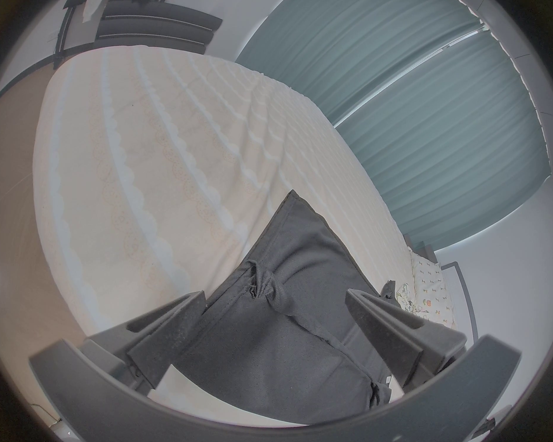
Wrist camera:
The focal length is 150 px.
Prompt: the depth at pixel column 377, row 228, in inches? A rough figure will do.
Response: 23 in

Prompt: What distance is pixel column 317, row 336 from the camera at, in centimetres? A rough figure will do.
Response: 17 cm

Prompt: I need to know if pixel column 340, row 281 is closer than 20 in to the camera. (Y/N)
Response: Y

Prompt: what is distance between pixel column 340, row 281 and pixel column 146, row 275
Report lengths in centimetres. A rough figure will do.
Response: 28 cm

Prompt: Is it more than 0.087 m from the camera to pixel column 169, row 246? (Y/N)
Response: Y

